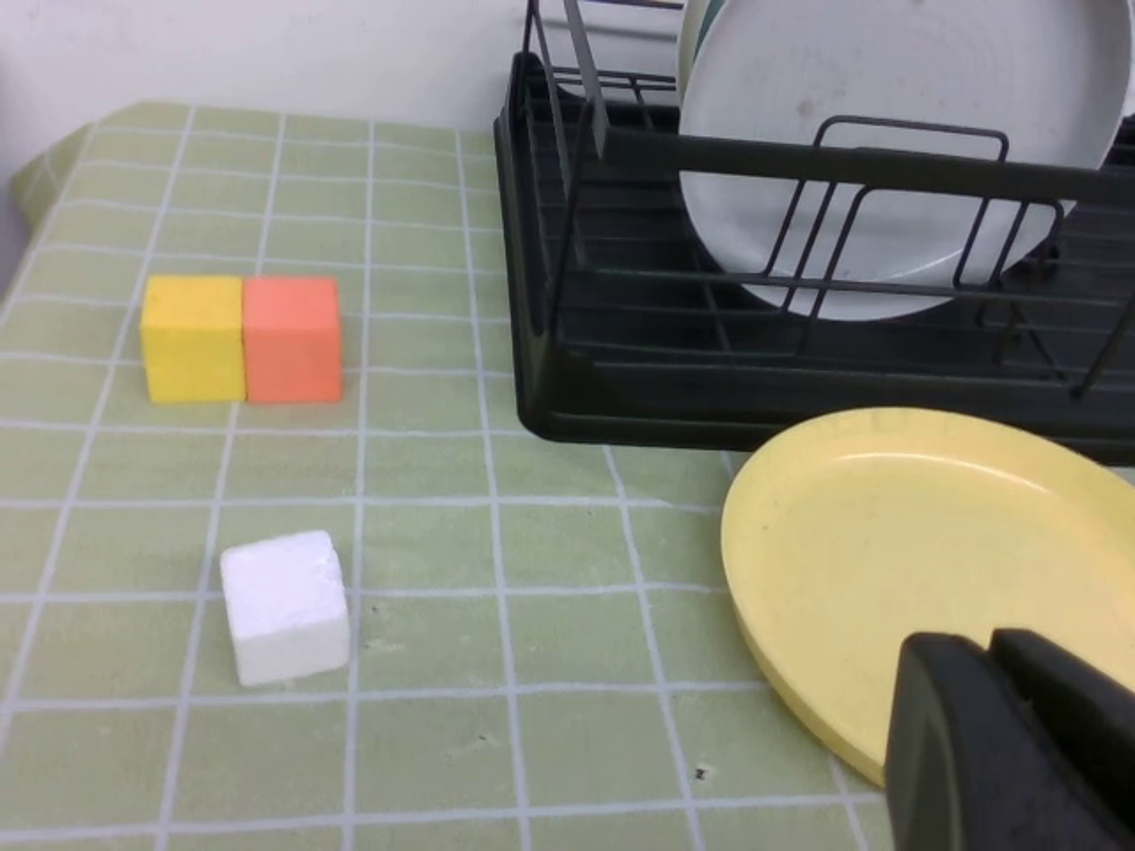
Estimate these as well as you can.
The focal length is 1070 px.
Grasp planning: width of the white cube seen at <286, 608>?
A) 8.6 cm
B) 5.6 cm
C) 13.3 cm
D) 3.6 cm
D
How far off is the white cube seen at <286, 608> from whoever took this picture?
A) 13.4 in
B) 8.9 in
A
